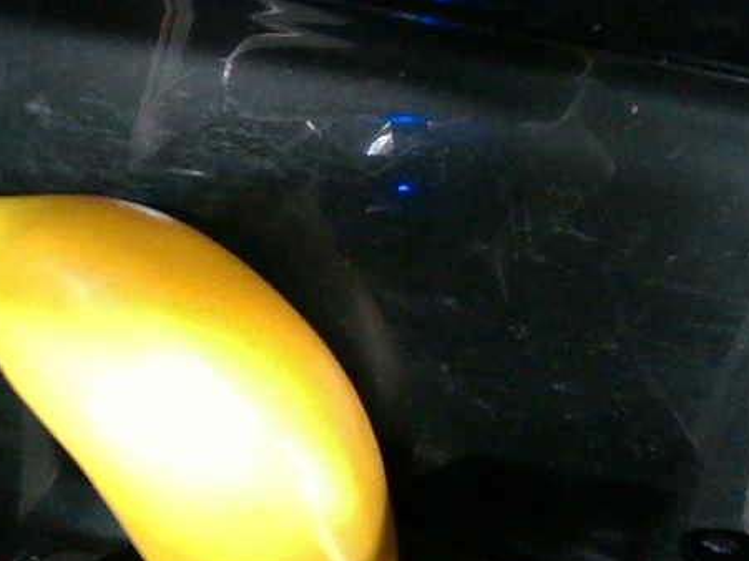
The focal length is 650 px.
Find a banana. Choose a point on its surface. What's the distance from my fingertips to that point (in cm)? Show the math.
Where the fingertips would meet: pixel (336, 486), depth ≈ 16.4 cm
Banana: pixel (206, 419), depth ≈ 8.8 cm
Forward = object depth − fingertip depth = 8.8 − 16.4 = -7.6 cm
Right of the fingertips ≈ -1.3 cm
Down from the fingertips ≈ -3.8 cm
Straight-line distance = √(forward² + right² + down²) = √((-7.6)² + (-1.3)² + (-3.8)²) = 8.6 cm
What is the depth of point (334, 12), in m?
0.105
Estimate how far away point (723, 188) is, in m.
0.108
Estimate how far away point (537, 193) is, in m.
0.111
